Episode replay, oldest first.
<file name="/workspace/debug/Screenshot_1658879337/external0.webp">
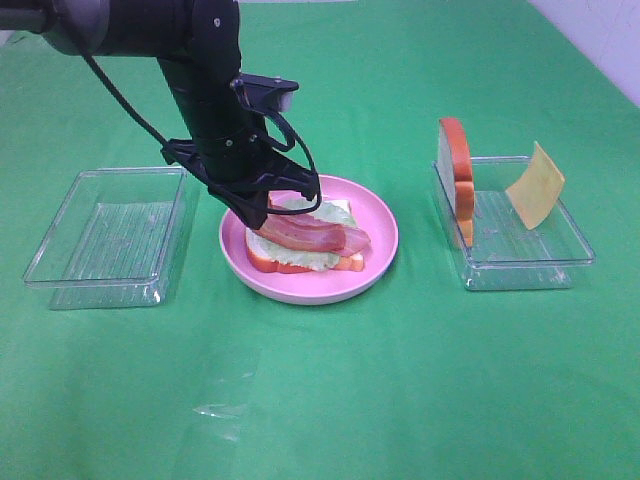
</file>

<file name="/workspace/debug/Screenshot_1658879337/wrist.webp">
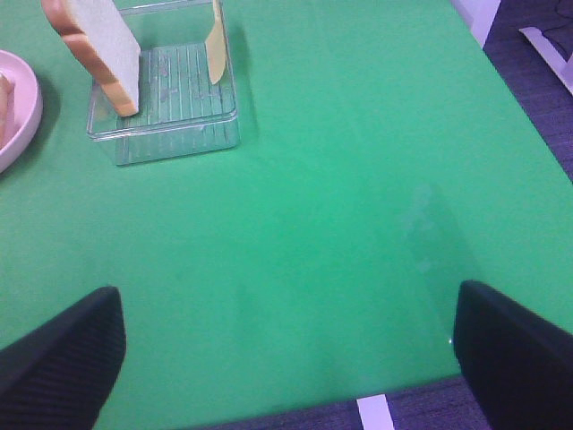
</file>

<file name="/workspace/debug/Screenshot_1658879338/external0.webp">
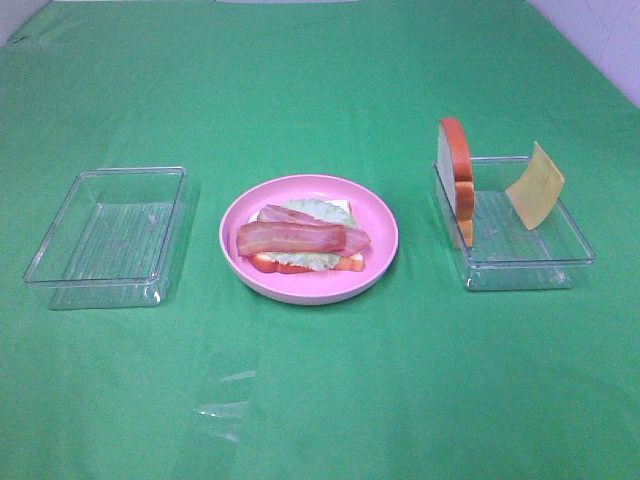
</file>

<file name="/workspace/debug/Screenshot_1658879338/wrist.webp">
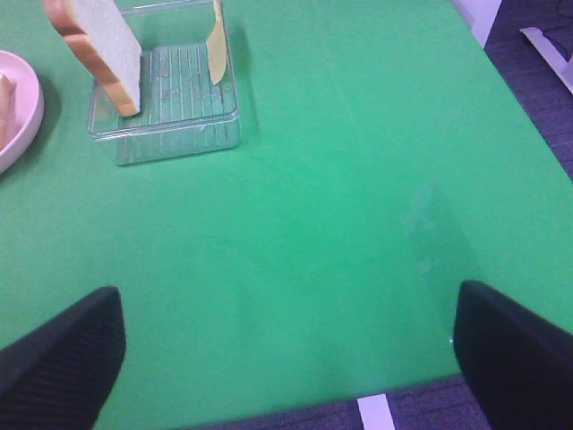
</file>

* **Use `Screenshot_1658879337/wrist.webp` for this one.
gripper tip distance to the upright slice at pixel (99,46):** 14.5 inches.
